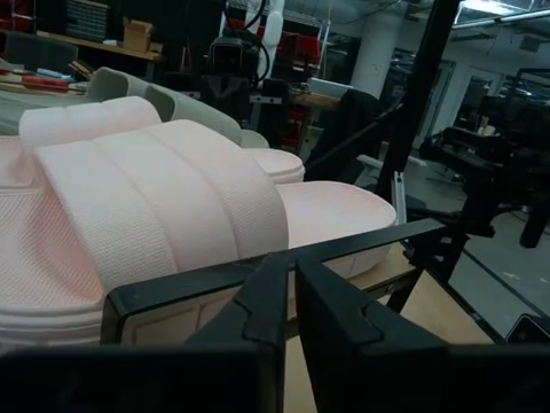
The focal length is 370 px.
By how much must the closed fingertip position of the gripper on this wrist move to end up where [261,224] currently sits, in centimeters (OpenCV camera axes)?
(-1.1, -1.2, 5.6)

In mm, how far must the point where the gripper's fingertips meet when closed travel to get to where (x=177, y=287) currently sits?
42

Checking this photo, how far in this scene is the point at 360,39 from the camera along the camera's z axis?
4398 millimetres

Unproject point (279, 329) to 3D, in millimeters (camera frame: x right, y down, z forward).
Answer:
(1, 21, 64)

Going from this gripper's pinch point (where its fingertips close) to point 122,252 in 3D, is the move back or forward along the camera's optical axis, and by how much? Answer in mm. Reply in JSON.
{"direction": "forward", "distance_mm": 24}

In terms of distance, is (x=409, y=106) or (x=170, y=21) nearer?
(x=409, y=106)

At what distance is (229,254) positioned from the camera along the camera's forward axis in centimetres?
16.0

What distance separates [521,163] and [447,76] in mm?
4310

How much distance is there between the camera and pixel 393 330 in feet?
0.208

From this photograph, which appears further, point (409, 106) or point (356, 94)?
point (356, 94)

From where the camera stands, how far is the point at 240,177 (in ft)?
0.553

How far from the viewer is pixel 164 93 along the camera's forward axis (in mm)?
340

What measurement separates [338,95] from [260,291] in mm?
2447

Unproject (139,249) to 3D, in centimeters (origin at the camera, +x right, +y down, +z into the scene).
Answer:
(-5.1, 1.6, 13.8)

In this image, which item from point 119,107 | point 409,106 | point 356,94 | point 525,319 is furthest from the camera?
point 356,94

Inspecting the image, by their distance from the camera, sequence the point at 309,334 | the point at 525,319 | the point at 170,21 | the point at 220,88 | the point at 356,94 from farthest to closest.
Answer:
1. the point at 170,21
2. the point at 356,94
3. the point at 220,88
4. the point at 525,319
5. the point at 309,334

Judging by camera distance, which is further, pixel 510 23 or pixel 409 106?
pixel 510 23

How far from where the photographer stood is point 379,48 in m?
4.440

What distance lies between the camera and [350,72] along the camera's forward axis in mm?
4471

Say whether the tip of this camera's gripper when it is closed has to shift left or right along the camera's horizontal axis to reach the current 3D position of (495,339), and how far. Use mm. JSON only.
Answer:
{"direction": "right", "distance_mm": 267}

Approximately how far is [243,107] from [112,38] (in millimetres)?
4196

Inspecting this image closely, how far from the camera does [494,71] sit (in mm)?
4455

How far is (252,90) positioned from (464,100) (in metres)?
4.754

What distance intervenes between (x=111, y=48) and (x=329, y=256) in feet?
14.038

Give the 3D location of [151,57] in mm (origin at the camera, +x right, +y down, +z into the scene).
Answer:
(-1267, -1522, 3751)

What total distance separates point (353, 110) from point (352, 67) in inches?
104.04

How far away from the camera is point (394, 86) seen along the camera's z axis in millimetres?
4552
